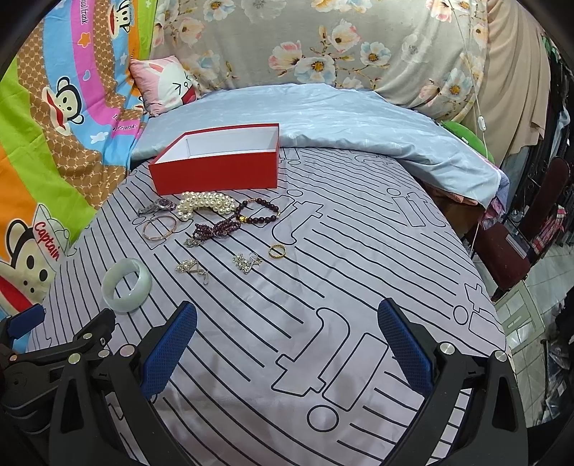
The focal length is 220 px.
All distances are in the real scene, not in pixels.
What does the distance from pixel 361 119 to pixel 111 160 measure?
0.771 metres

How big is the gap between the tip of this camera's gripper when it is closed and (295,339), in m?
0.081

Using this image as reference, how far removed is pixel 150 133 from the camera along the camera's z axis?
56.5cm

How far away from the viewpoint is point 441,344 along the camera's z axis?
0.064 metres

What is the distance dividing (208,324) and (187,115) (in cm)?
79.7

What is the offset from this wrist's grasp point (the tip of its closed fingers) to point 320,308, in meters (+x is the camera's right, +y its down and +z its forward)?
(0.031, 0.030, 0.083)

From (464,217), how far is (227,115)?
85.4 cm

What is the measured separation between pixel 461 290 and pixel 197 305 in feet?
1.026

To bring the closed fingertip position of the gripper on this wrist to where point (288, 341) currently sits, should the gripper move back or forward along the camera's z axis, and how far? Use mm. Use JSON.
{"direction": "forward", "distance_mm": 59}

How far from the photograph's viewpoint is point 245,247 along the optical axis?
0.272 metres

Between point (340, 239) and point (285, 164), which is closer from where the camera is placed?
point (340, 239)

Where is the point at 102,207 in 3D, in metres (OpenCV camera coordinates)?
(-0.386, -0.070, 0.338)

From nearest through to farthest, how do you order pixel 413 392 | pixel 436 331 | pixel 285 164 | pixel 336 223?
pixel 413 392, pixel 436 331, pixel 336 223, pixel 285 164

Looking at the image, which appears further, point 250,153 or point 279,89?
point 279,89

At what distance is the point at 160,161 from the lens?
0.356m

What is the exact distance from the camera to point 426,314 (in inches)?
7.77

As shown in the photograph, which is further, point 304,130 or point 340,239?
point 304,130

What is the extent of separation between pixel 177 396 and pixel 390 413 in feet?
0.605

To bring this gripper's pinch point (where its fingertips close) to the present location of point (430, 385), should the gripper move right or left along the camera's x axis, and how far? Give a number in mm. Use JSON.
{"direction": "right", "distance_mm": 48}

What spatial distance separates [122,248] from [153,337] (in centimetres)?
27.4

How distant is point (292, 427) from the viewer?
0.131m

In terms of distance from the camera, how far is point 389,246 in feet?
0.878

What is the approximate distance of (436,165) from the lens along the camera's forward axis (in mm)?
460

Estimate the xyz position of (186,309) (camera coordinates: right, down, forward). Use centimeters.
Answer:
(-5.1, 3.4, 10.0)

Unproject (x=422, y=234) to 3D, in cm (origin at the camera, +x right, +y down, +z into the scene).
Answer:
(19.5, -0.9, 28.2)

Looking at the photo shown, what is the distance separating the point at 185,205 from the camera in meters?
0.304

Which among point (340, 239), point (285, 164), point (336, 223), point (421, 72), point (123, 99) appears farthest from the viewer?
point (421, 72)
